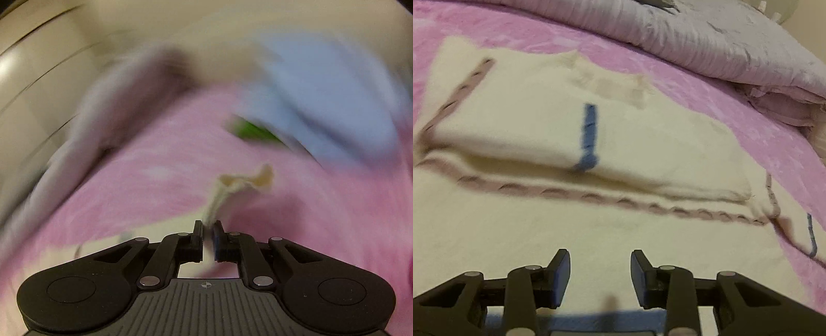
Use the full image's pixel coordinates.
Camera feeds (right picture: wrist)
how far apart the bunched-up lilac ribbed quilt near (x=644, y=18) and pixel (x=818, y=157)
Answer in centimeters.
82.7

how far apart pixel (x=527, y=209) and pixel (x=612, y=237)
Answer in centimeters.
6.8

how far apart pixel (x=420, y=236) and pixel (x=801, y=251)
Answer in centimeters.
49.4

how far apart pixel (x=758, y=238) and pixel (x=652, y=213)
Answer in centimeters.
15.8

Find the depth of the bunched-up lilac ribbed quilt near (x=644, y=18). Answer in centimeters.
57.1

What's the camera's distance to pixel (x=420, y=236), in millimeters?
135

